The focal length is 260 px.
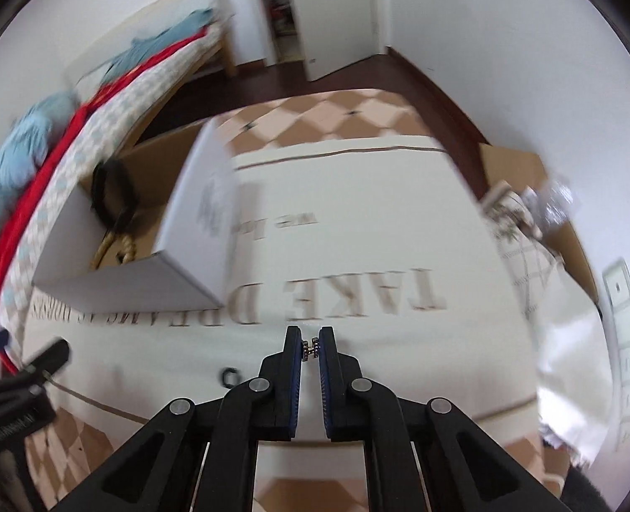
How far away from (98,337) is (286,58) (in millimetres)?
2299

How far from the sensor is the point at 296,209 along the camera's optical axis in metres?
0.196

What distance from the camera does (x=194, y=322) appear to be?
15.9 centimetres

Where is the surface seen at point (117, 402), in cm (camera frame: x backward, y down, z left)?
(-13.0, 11.1, 15.3)

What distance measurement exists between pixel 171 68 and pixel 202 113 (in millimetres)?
611

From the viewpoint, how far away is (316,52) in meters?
1.165

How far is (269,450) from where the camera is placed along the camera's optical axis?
11.3cm

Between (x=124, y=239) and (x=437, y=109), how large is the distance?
1374 millimetres

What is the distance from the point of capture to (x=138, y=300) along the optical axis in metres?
0.144

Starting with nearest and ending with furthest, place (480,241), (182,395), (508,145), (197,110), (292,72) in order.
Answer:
(182,395)
(480,241)
(508,145)
(197,110)
(292,72)

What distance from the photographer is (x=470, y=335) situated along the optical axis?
0.132 meters

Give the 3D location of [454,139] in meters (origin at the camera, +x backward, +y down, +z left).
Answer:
(-0.914, -0.508, -0.599)

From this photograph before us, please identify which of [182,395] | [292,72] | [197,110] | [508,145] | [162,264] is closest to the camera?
[162,264]

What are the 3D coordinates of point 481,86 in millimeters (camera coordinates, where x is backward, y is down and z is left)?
(-680, -664, -645)

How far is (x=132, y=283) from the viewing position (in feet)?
0.399

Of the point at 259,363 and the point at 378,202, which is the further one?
the point at 378,202

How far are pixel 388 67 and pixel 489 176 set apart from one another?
1414mm

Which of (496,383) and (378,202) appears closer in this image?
(496,383)

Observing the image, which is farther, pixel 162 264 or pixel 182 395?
pixel 182 395

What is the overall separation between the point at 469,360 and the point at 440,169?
0.161 meters

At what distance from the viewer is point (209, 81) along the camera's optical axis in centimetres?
163.7

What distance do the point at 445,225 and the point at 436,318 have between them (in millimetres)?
73

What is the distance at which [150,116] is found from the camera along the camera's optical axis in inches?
25.70
